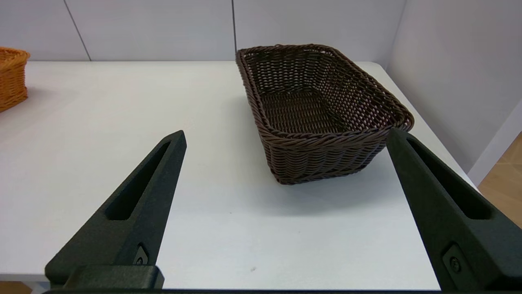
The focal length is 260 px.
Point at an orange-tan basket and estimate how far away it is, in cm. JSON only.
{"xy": [12, 78], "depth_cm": 50.6}
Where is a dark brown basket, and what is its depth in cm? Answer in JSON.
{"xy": [318, 110], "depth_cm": 47.8}
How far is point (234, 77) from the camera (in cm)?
61.1
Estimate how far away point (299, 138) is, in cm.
28.2
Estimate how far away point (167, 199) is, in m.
0.099
